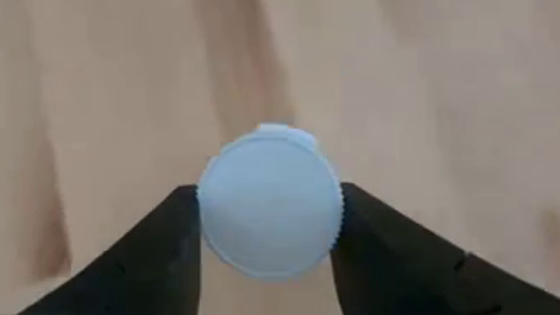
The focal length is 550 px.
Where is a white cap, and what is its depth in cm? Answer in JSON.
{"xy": [268, 183], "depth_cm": 9.8}
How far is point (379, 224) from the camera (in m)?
0.084
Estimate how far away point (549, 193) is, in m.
0.182
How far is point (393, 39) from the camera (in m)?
0.200
